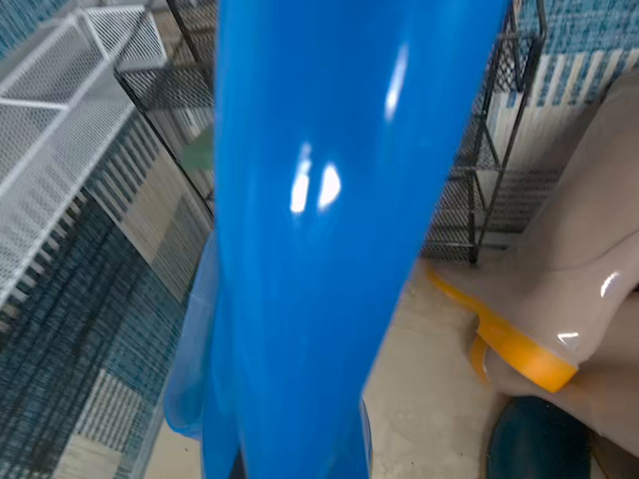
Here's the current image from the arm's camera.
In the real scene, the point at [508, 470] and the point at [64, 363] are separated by 45.9 centimeters, point to point.
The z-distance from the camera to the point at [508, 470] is 40.6 centimeters.
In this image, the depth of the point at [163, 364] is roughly 58.6 centimeters.
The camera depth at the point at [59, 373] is 40.9 centimeters.
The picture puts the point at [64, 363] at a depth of 41.3 centimeters.
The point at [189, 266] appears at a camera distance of 64.0 centimeters.
